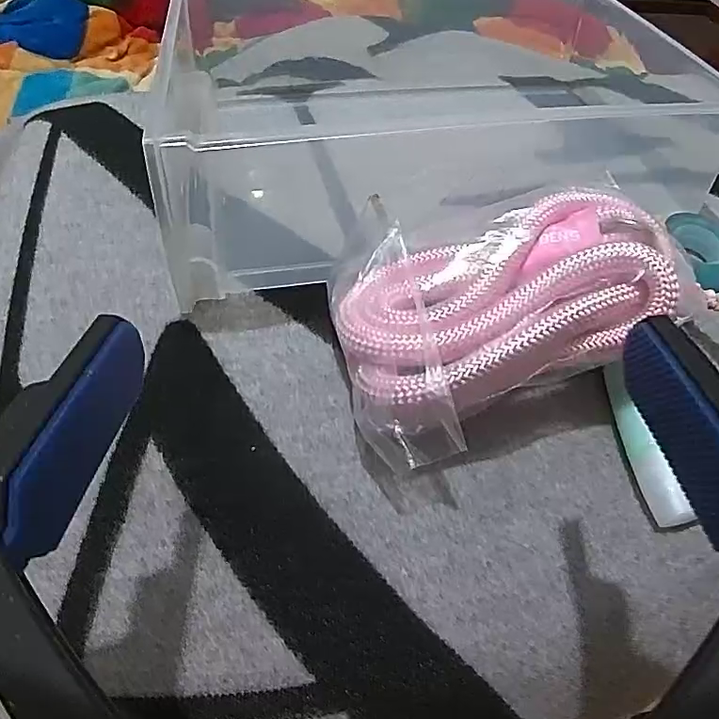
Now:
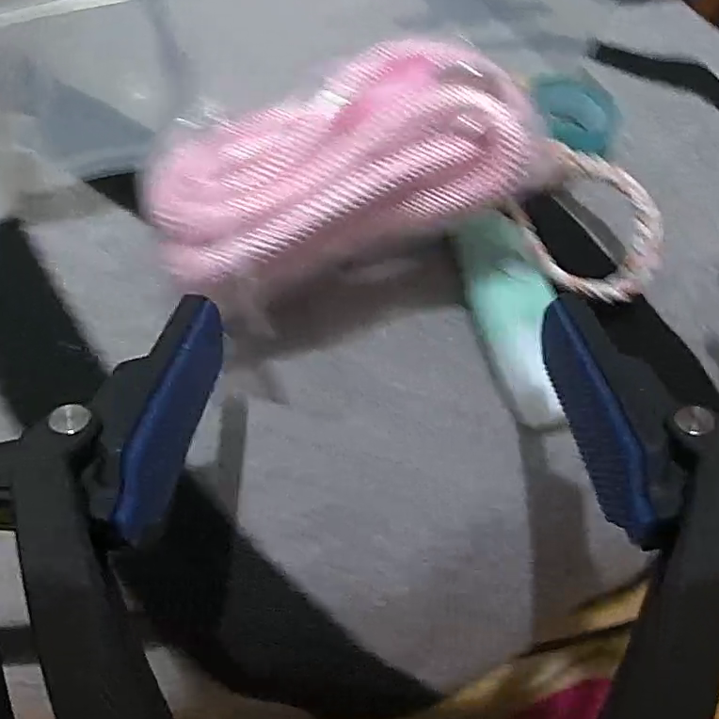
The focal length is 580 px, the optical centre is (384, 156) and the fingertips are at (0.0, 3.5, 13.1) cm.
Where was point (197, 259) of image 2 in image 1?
[396, 384]
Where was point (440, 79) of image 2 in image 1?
[605, 229]
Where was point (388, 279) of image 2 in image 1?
[544, 398]
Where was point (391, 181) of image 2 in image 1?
[569, 322]
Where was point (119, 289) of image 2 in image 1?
[299, 399]
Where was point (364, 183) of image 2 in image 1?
[547, 324]
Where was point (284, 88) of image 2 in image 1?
[450, 220]
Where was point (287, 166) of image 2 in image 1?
[478, 305]
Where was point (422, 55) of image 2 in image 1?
[586, 204]
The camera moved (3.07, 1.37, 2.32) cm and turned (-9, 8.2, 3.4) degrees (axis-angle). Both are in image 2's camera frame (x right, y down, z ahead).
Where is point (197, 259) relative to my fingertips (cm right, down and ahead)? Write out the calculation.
In image 1: (396, 384)
Lens distortion: too large to triangulate
Depth ≈ 13.6 cm
Right of the camera ≈ -4.6 cm
Down from the camera ≈ 2.5 cm
From the fingertips = (right, down, depth) - fingertips = (-4.6, 2.5, 13.6) - (0.0, 3.5, 13.1) = (-4.6, -1.0, 0.5) cm
If I closed now, would that point be between the fingertips? maybe
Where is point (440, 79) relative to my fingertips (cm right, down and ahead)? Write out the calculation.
In image 1: (605, 229)
Lens distortion: too large to triangulate
Depth ≈ 16.3 cm
Right of the camera = (x - centre x) · depth / focal length = (440 - 384) · 16.3 / 580 = 1.6 cm
Down from the camera = (y - centre y) · depth / focal length = (79 - 156) · 16.3 / 580 = -2.2 cm
From the fingertips = (right, down, depth) - fingertips = (1.6, -2.2, 16.3) - (0.0, 3.5, 13.1) = (1.6, -5.7, 3.2) cm
If I closed now, would that point be between the fingertips? no
